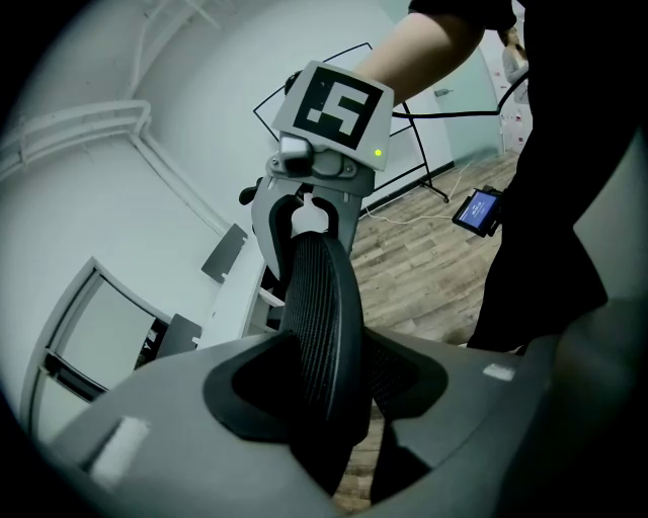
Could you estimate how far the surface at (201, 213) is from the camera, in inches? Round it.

57 inches.

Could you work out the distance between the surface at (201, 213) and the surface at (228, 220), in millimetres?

357 millimetres.

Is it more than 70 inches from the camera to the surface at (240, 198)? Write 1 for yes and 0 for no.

0

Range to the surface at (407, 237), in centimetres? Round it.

145 centimetres.

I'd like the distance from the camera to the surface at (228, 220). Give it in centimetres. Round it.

177 centimetres.

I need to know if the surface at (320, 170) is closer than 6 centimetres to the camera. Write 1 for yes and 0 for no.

0

